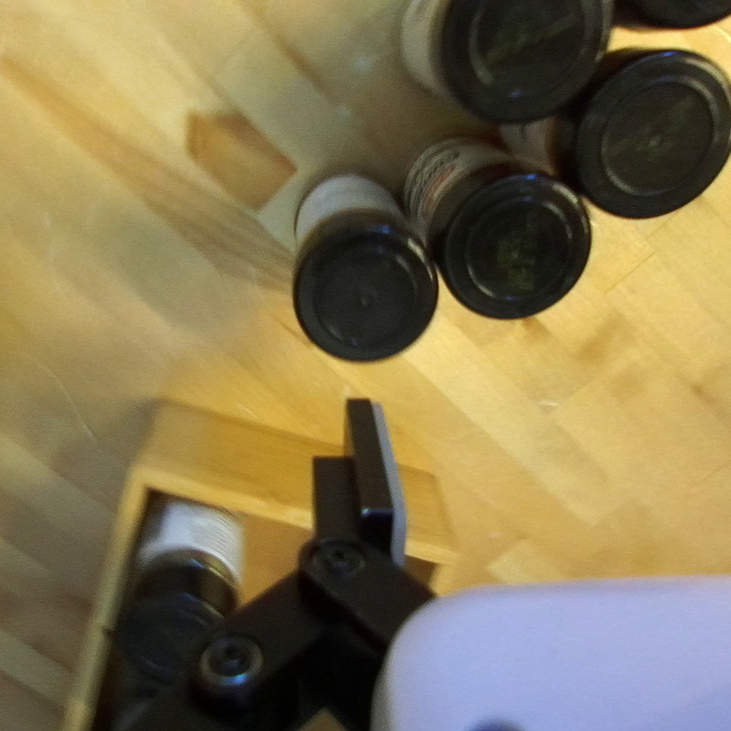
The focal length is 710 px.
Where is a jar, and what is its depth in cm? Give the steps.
Location: (499, 214)
Endpoints: (434, 256), (566, 187)
Size in pixels = sqrt((566 - 434)^2 + (256 - 187)^2) = 149 px
Actual size: about 4.1 cm
Depth = focal length * actual size / size in pixels = 710 * 4.1 / 149 = 19.5 cm
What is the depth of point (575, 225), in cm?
20.5
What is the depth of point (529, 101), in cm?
19.0
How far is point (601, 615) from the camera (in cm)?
7.7
